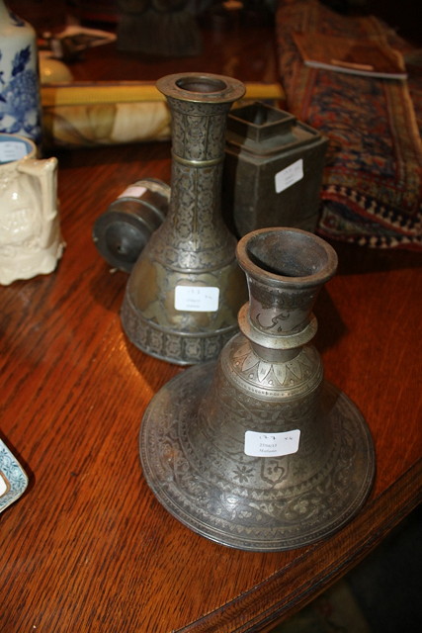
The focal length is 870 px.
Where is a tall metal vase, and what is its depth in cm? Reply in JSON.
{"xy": [261, 415], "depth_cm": 57.1}
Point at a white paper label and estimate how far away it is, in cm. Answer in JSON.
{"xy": [272, 443], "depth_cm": 58.2}
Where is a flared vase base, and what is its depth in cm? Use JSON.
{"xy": [234, 489], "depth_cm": 58.9}
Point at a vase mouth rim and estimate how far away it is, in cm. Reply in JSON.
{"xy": [287, 257], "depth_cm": 55.7}
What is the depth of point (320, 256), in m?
0.541
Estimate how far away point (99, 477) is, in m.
0.632
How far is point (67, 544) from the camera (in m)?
0.589
